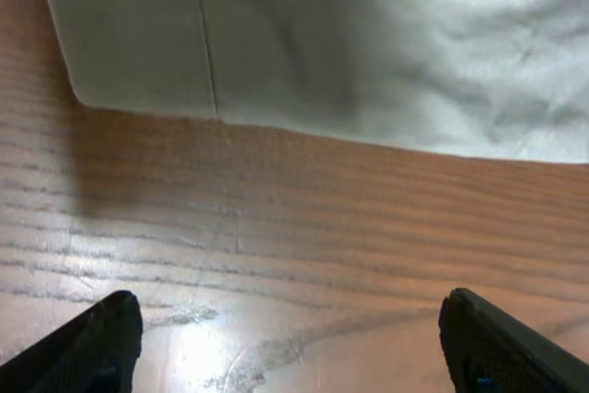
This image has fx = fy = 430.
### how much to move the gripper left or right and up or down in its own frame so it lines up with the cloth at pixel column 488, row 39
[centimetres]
Right 8.1 cm, then up 3.9 cm

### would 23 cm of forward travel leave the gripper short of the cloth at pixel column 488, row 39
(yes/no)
No

